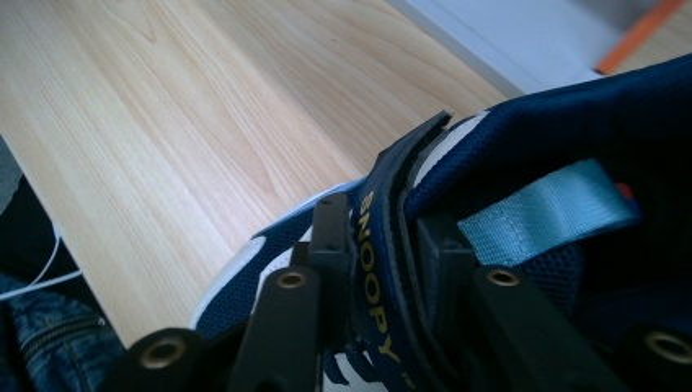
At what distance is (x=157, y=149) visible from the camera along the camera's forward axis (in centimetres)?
22.2

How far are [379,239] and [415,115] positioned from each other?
13.3 cm

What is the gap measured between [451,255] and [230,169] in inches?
6.60

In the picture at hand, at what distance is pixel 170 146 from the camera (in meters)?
0.221

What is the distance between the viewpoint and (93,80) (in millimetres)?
242

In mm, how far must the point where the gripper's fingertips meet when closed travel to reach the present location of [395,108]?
106

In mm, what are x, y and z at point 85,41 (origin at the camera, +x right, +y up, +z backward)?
(-185, 110, -251)

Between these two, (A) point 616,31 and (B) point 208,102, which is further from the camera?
(B) point 208,102

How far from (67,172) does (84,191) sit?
0.020 metres

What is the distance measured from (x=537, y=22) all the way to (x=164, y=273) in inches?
9.77

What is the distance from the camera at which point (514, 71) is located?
0.183m

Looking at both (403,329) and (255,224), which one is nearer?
(403,329)

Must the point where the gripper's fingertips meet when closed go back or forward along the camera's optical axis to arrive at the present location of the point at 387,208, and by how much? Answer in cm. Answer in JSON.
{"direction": "back", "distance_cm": 2.9}

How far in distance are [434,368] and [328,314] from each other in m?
0.024

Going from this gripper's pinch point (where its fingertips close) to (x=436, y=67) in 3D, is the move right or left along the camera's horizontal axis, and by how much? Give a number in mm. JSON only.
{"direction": "right", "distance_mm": 43}

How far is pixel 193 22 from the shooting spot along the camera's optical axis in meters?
0.238

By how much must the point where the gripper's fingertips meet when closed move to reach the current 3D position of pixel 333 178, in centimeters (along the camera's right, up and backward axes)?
(-1.5, 1.6, -8.5)

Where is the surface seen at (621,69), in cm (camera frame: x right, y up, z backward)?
(14.3, 6.5, -18.3)

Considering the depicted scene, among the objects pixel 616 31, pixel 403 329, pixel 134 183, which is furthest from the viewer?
pixel 134 183

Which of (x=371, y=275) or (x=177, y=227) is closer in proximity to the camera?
(x=371, y=275)

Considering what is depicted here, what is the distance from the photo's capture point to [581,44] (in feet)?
0.589

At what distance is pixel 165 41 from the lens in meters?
0.239

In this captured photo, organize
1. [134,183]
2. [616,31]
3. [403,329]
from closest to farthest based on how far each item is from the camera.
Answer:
1. [403,329]
2. [616,31]
3. [134,183]

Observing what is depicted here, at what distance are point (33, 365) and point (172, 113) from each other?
0.585 ft

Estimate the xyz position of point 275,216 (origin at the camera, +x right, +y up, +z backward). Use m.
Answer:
(-0.039, -0.012, -0.199)

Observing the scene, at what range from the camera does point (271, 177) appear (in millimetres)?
204

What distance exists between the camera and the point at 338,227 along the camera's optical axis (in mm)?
83
